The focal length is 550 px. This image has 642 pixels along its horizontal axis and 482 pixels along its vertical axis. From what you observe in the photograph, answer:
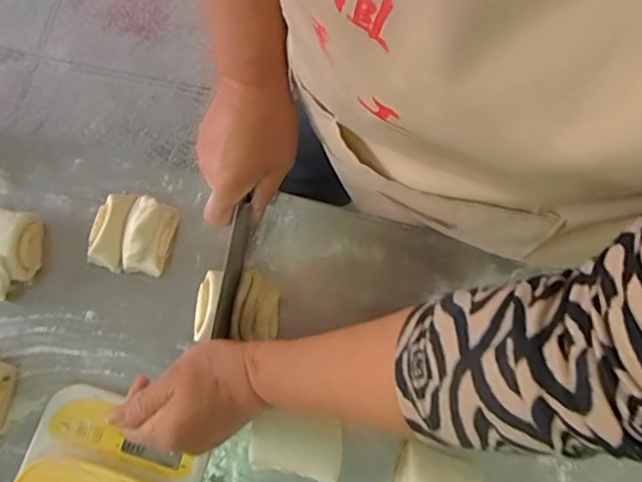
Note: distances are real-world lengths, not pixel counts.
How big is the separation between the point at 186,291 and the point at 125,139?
981mm

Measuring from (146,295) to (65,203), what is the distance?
4.90 inches

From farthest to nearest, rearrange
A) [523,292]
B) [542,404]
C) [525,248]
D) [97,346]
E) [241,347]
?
1. [97,346]
2. [525,248]
3. [241,347]
4. [523,292]
5. [542,404]

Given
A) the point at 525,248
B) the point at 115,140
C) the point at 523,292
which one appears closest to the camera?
the point at 523,292

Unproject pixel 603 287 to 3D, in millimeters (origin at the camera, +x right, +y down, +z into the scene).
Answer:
(115, 19, 233)

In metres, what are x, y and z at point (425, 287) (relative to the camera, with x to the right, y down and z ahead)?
(0.098, 0.044, 0.528)

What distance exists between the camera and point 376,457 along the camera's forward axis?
493 mm

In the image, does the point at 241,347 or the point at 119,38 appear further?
the point at 119,38

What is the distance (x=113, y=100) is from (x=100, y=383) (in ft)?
3.592

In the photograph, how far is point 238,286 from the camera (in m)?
0.490

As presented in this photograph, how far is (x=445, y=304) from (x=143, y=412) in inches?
9.24

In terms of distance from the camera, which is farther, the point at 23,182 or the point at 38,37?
the point at 38,37

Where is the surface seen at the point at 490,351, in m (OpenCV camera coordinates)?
(0.080, 0.053, 0.268)

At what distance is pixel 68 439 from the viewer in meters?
0.455

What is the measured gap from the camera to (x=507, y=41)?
0.159 meters

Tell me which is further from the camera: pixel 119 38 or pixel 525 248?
pixel 119 38

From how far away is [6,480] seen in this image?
0.461 metres

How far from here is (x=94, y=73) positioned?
140.4 cm

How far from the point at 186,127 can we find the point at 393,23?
1284 mm

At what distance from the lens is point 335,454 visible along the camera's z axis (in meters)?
0.453

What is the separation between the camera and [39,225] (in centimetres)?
50.2

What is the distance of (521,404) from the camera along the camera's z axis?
0.251m

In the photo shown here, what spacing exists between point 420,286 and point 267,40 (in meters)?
0.265
